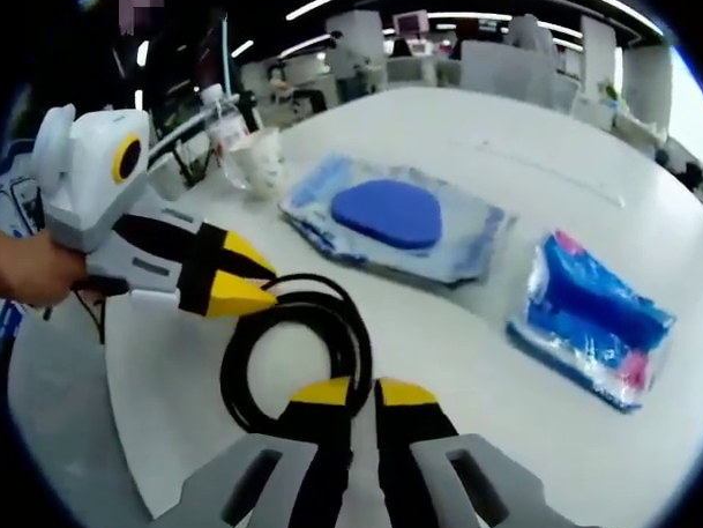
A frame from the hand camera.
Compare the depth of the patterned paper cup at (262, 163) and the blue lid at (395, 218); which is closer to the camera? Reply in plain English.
the blue lid
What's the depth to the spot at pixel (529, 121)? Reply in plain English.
Maybe 0.379 meters.
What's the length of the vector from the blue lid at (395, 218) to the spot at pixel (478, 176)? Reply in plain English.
Straight line: 0.136 meters.
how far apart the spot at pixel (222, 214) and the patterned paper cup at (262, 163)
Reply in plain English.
They're about 0.106 meters apart.
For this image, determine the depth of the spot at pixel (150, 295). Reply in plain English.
About 0.102 meters from the camera.
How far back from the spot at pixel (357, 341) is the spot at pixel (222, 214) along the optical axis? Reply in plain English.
Around 0.172 meters, I think.
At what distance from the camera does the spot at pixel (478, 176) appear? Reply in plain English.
The spot at pixel (478, 176) sits about 0.245 meters away.
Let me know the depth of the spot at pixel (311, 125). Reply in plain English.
Close to 0.548 meters.
